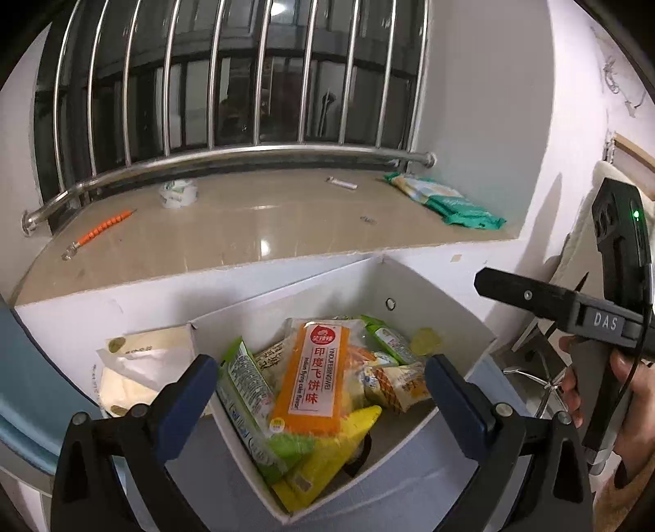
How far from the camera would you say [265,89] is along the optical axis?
0.547 m

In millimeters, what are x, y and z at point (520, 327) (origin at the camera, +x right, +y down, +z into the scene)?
(1103, 246, 1070)

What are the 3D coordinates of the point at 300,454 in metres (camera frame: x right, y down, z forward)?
(-0.018, 0.139, 0.171)

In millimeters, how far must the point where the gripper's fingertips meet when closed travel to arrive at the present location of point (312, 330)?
134

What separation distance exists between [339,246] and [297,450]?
0.287 meters

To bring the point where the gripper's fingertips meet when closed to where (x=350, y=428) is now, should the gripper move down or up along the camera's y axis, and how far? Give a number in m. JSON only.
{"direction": "down", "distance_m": 0.084}

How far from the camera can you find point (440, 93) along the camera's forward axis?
63.9 cm

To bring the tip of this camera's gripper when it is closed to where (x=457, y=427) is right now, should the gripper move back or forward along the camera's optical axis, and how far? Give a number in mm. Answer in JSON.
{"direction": "back", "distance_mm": 58}

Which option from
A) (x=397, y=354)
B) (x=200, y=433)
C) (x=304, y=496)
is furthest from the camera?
(x=397, y=354)

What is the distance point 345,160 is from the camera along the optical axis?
82.9 centimetres

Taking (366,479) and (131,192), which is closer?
(366,479)

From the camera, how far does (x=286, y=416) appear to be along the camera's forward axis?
0.602ft

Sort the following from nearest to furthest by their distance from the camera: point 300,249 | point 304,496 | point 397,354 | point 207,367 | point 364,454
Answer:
point 207,367 < point 304,496 < point 364,454 < point 397,354 < point 300,249

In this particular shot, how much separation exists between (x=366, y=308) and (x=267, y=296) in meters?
0.187

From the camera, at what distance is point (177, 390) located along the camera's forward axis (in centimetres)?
7.5

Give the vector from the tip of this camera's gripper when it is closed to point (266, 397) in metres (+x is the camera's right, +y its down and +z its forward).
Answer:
(-0.052, 0.070, 0.083)

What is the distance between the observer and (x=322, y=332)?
0.262m

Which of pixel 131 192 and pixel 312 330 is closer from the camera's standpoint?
pixel 312 330

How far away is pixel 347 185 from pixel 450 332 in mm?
484

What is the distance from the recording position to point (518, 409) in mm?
275

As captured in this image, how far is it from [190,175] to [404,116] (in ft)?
2.588

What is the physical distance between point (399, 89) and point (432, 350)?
0.893 meters

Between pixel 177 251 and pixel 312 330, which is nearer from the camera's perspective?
pixel 312 330

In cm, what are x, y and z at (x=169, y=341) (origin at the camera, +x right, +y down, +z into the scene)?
(-17.8, 6.7, 24.9)

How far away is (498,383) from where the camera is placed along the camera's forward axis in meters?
0.320

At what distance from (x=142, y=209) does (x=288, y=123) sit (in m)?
0.468

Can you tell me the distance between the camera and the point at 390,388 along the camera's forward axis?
243 millimetres
